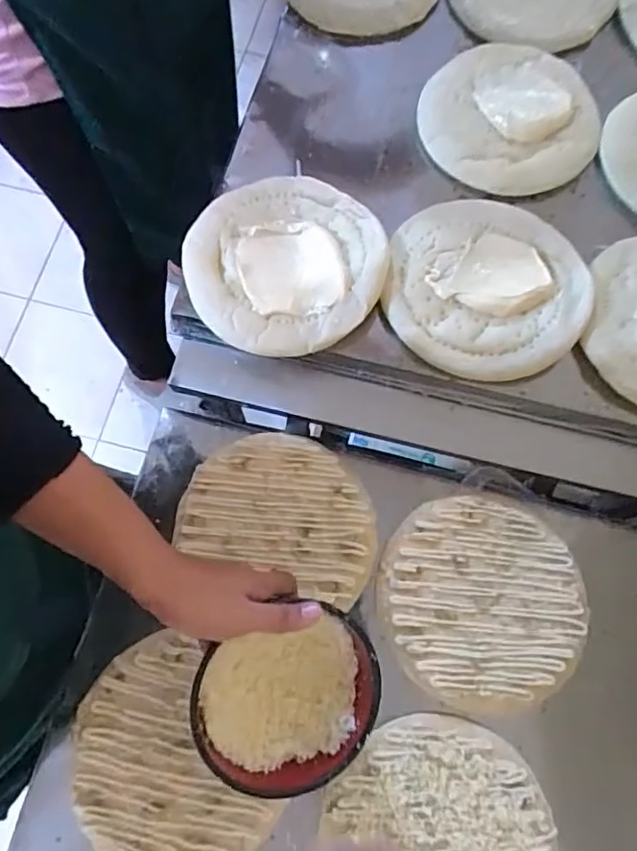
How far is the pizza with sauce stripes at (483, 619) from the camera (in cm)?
54.3
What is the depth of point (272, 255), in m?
0.556
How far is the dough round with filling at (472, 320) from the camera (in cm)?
56.3
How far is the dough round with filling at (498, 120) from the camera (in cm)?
63.8
